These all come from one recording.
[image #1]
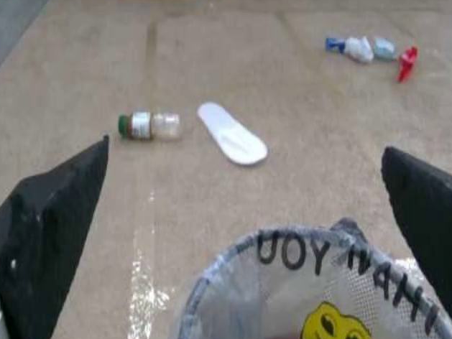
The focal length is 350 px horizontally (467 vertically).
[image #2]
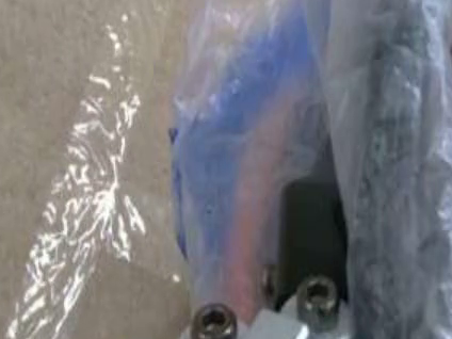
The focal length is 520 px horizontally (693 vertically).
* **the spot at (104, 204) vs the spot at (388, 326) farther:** The spot at (104, 204)
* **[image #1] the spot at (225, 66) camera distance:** 1.27 m
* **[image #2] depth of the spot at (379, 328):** 0.09 m
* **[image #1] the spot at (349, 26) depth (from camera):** 1.59 m
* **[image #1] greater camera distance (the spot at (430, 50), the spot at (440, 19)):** The spot at (440, 19)
